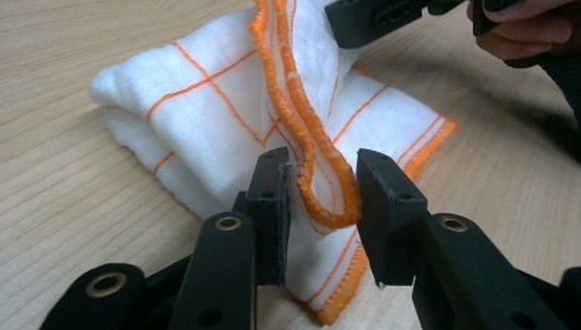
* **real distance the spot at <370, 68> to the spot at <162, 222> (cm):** 16.8
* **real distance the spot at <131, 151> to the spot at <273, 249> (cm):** 9.0
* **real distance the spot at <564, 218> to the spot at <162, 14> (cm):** 27.3
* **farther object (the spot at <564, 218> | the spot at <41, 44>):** spot at <564, 218>
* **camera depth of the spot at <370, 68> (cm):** 21.5
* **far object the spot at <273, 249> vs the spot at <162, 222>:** spot at <162, 222>
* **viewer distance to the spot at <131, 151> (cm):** 13.3
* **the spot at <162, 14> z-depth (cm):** 19.0
